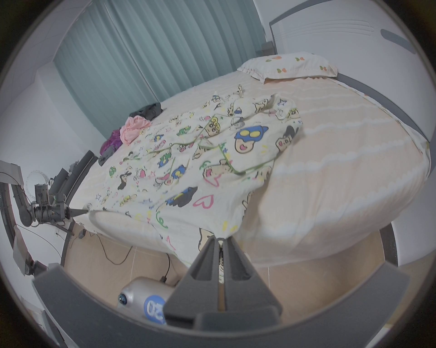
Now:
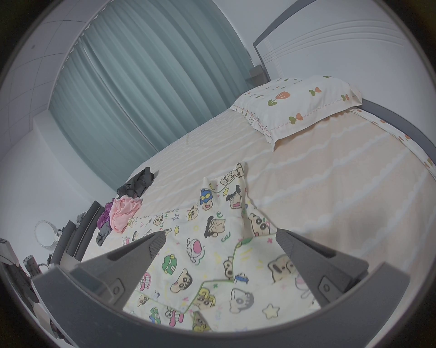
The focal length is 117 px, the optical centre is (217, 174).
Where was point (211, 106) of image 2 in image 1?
[219, 68]
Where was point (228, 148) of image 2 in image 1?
[232, 86]
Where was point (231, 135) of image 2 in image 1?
[235, 82]
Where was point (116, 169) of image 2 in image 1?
[115, 119]
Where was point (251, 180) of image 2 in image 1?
[246, 93]
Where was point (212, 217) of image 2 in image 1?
[219, 103]
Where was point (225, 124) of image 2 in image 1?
[231, 78]
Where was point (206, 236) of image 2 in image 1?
[215, 110]
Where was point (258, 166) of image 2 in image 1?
[252, 89]
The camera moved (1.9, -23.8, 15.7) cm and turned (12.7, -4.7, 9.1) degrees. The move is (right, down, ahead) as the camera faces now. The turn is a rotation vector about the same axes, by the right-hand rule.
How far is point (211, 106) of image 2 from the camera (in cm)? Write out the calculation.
Same point in image 1: (219, 68)
Lens distortion: too large to triangulate
Estimated depth ≈ 127.6 cm
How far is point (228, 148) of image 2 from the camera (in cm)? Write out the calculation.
Same point in image 1: (232, 86)
Lens distortion: too large to triangulate
Estimated depth ≈ 44.4 cm
